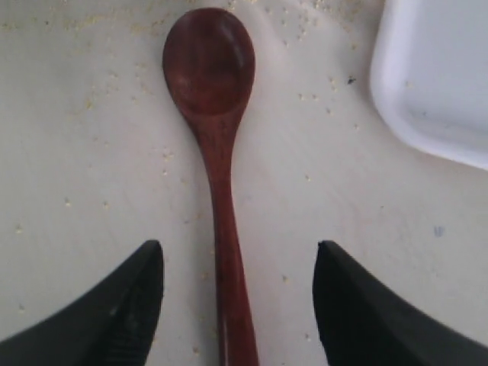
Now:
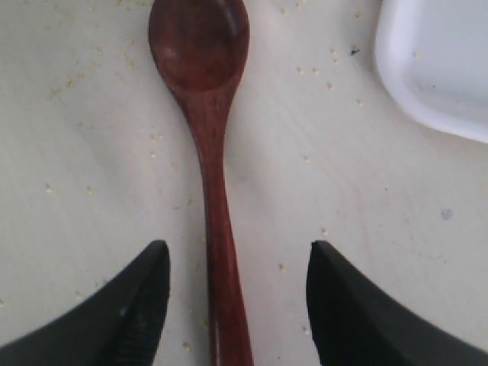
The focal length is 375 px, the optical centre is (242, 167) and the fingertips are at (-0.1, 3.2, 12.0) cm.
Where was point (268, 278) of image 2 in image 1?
[273, 289]
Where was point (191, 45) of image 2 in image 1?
[201, 74]
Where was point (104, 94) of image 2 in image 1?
[121, 117]
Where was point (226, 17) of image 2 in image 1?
[234, 50]
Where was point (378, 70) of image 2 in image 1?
[373, 98]
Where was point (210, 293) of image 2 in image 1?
[218, 303]
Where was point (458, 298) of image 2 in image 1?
[451, 309]
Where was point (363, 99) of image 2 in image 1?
[360, 124]
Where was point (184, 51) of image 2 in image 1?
[195, 79]
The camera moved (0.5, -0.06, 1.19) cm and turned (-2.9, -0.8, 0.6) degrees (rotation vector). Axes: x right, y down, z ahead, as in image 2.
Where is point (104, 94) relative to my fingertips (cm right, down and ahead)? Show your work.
In image 1: (121, 117)
Lens distortion: small
Without the rotation = (121, 117) rotated by (2.9, 0.8, -0.6) degrees = (125, 99)
Parallax in x = 125 - 104 = 21 px
Pixels from centre = 125 - 242 = -117 px
Depth = (focal length * move right - pixels from centre * move ahead) / parallax = (375 * 0.5 - (-117) * 1.19) / 21 = (187.5 - (-139.23)) / 21 = 326.73 / 21 = 15.6 cm
Right of the camera = (x - centre x) * depth / focal length = (104 - 242) * 15.6 / 375 = -5.7 cm
Down from the camera = (y - centre y) * depth / focal length = (94 - 167) * 15.6 / 375 = -3.0 cm
From the fingertips = (right, down, depth) - fingertips = (-5.7, -3.0, 15.6) - (-0.1, 3.2, 12.0) = (-5.6, -6.2, 3.6) cm
Between the fingers? no
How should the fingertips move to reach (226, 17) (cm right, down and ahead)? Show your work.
In image 1: (234, 50)
Lens distortion: small
Without the rotation = (234, 50) rotated by (2.9, 0.8, -0.6) degrees = (238, 29)
Parallax in x = 238 - 226 = 12 px
Pixels from centre = 238 - 242 = -4 px
Depth = (focal length * move right - pixels from centre * move ahead) / parallax = (375 * 0.5 - (-4) * 1.19) / 12 = (187.5 - (-4.76)) / 12 = 192.26 / 12 = 16.0 cm
Right of the camera = (x - centre x) * depth / focal length = (226 - 242) * 16.0 / 375 = -0.7 cm
Down from the camera = (y - centre y) * depth / focal length = (17 - 167) * 16.0 / 375 = -6.4 cm
From the fingertips = (right, down, depth) - fingertips = (-0.7, -6.4, 16.0) - (-0.1, 3.2, 12.0) = (-0.6, -9.6, 4.0) cm
Between the fingers? no
